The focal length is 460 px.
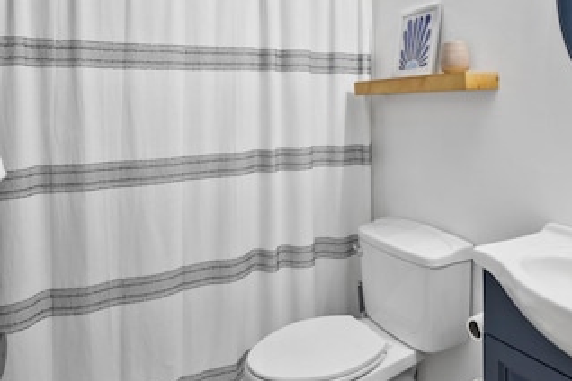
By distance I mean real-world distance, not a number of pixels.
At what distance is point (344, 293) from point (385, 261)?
0.50 metres

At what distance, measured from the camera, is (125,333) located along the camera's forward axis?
1.78m

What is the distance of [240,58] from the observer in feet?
5.83

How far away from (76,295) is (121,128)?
57cm

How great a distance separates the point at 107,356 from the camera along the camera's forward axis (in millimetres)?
1751

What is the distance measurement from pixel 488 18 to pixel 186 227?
131 cm

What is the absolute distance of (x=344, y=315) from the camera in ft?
6.59

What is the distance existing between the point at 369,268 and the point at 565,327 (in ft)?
3.07

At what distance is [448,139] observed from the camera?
1637mm

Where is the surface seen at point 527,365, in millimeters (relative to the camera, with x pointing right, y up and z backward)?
(559, -393, -1079)

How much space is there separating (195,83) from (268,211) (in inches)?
23.0

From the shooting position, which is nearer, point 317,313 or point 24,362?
point 24,362

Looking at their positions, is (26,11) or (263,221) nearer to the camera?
(26,11)

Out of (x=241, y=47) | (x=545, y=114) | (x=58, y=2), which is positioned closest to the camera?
(x=545, y=114)

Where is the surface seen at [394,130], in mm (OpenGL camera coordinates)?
(471, 265, -1920)

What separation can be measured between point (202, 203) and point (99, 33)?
27.5 inches

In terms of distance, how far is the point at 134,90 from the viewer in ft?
5.37

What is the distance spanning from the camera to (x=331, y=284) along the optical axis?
2103 millimetres

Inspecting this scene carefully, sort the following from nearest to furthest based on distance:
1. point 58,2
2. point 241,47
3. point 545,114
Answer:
point 545,114, point 58,2, point 241,47

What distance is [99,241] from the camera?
5.46 ft

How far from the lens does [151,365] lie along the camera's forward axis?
1.82m

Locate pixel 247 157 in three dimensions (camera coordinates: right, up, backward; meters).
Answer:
(-0.14, 0.14, -1.85)

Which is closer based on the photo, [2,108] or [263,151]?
[2,108]
